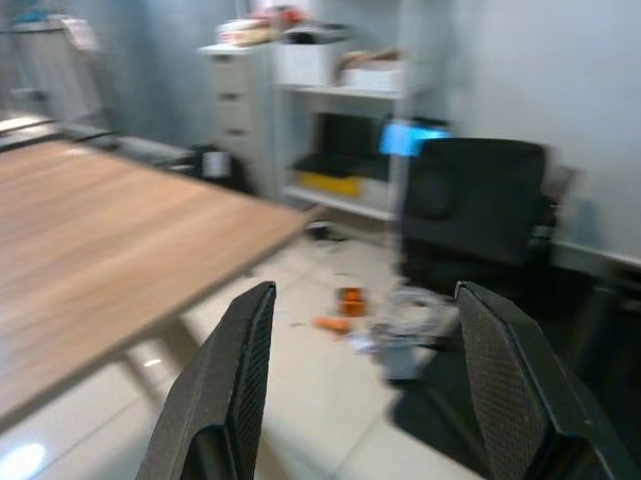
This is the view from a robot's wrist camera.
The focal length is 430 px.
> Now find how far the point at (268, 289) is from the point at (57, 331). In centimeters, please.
28.1 cm.
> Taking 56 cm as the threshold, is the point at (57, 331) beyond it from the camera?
No.
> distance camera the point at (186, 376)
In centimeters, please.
7.7 cm.
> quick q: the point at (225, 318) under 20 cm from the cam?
Yes.
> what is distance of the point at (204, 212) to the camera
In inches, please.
18.4 in.
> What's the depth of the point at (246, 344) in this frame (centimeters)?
8.0 cm.
